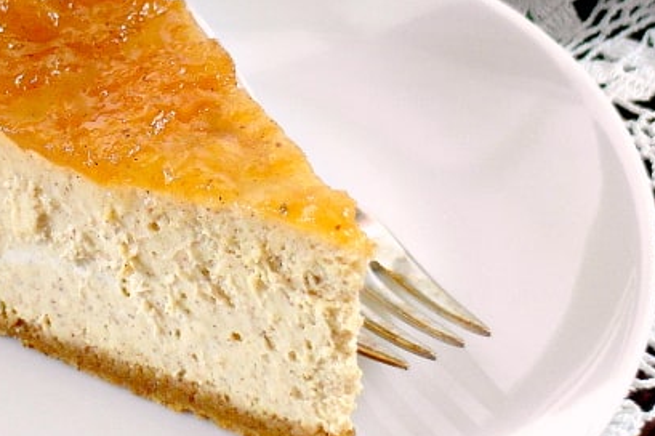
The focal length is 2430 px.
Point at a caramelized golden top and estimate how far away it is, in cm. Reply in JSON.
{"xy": [95, 58], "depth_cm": 40.8}
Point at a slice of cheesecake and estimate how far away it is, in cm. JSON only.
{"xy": [96, 178], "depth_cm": 38.6}
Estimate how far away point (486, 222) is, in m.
0.40
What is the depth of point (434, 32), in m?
0.43
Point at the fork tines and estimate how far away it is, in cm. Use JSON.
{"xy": [409, 316], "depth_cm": 38.2}
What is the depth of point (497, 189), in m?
0.41
